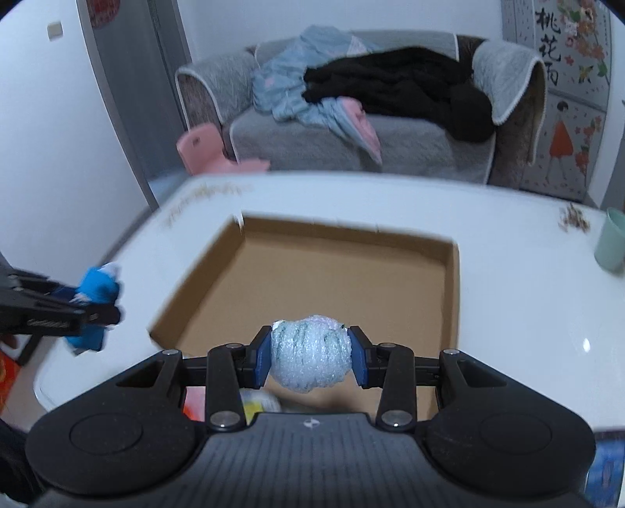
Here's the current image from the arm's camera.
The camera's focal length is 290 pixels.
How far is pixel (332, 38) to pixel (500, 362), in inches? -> ~60.5in
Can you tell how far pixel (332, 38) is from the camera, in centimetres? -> I'd estimate 112.9cm.
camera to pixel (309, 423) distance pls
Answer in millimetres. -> The camera is 61mm from pixel (309, 423).
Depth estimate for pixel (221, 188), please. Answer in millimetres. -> I'd estimate 605mm.
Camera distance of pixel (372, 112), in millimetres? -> The camera is 1033mm from pixel (372, 112).
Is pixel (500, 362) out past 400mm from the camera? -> no
